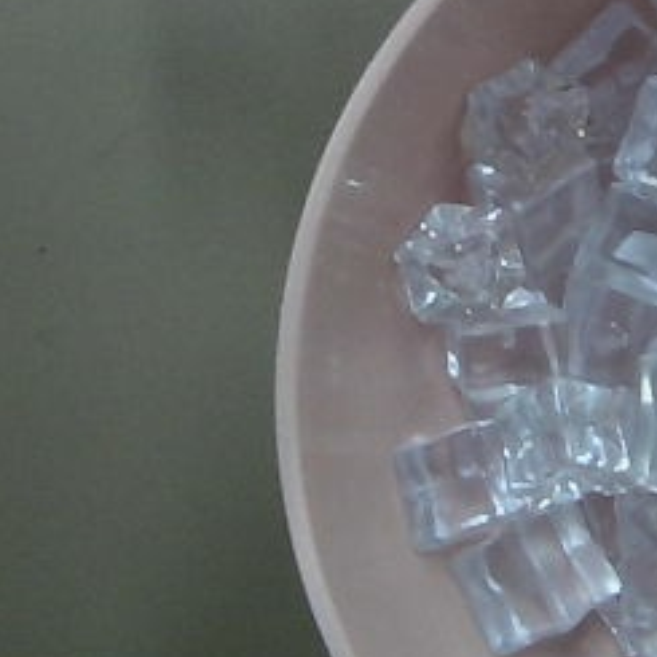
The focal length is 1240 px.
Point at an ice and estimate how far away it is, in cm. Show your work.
Pixel: (534, 575)
Edge pixels: (473, 609), (598, 547)
Apparent size = sqrt((598 - 473)^2 + (609 - 547)^2) = 140 px
Real size: about 2.7 cm
Distance from the camera = focal length * real size / apparent size = 1240 * 2.7 / 140 = 23.9 cm
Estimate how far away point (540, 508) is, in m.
0.244
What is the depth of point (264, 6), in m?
0.303
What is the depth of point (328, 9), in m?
0.302
